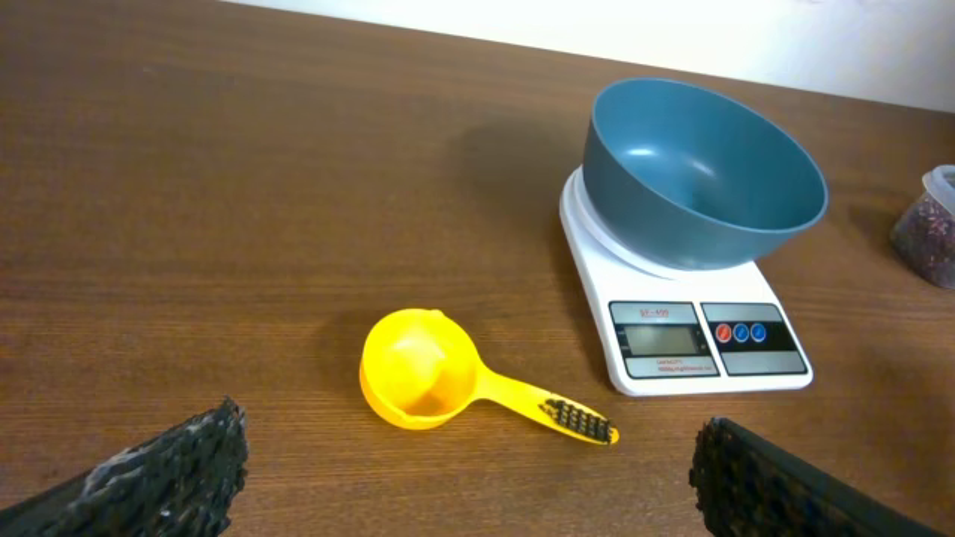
If the red round button seen at x=724, y=333 were moved to the other side of the yellow scoop seen at x=426, y=375, which way would it travel in the picture, right or left?
(1) left
(2) right
1
To correct an aim that landed on the yellow scoop seen at x=426, y=375 when the red round button seen at x=724, y=333 was the target, which way in the image should it move, left or right?
(1) left
(2) right
2
